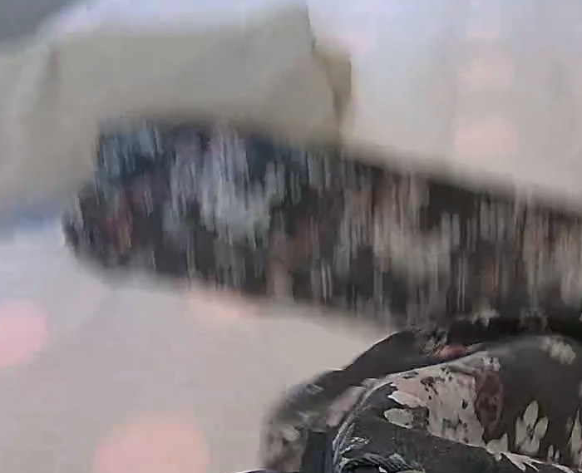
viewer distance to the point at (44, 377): 42 cm
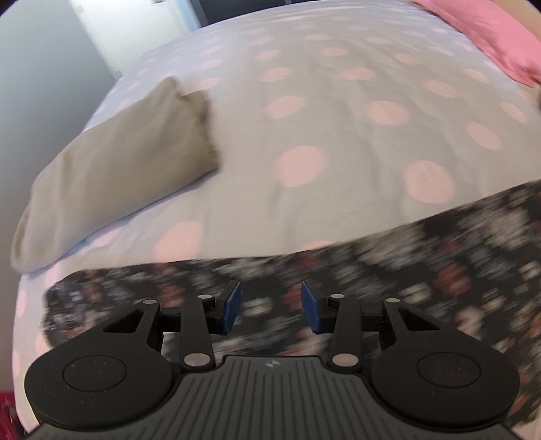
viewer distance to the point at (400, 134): 31 cm
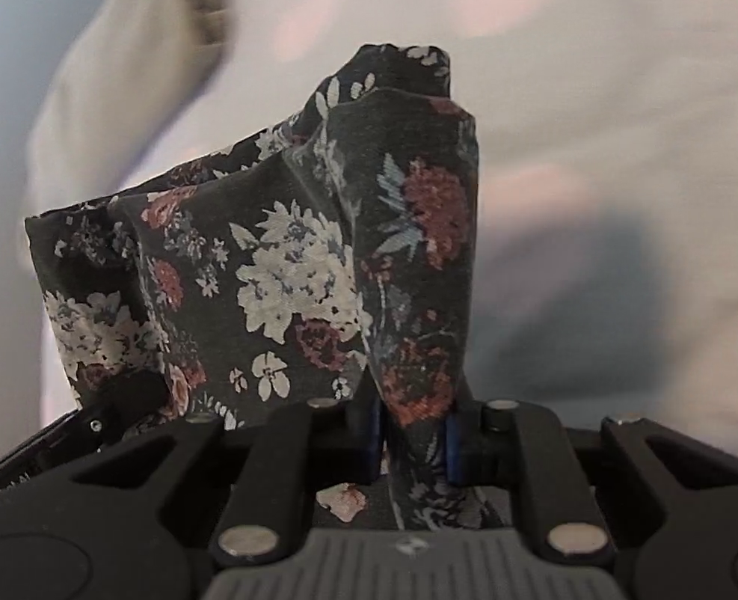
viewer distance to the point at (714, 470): 7 cm
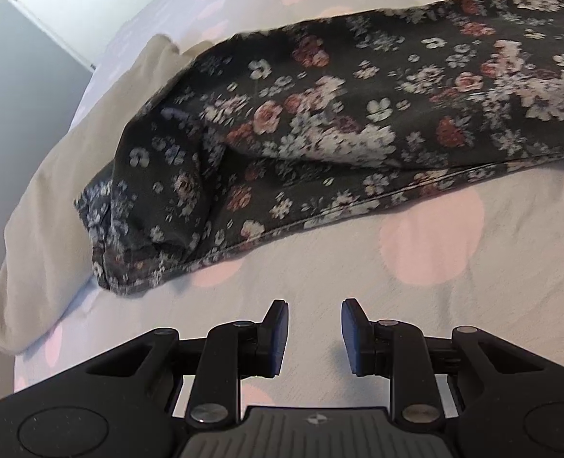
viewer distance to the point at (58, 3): 171 cm
